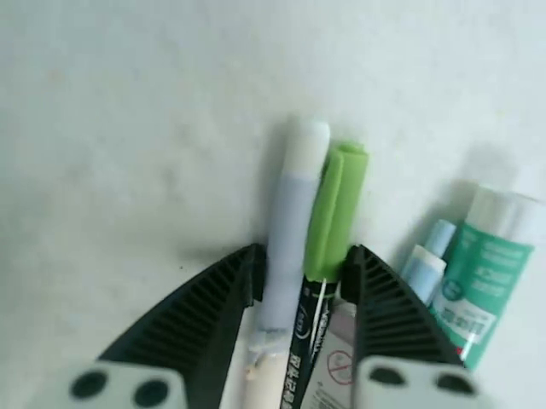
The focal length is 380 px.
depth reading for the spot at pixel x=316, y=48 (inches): 5
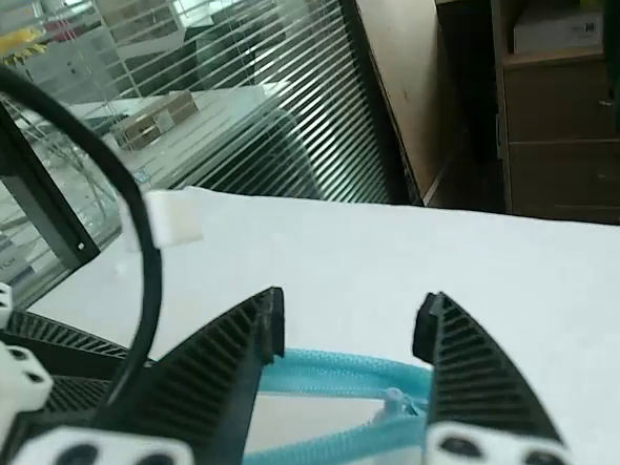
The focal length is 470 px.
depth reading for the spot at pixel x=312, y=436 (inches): 14
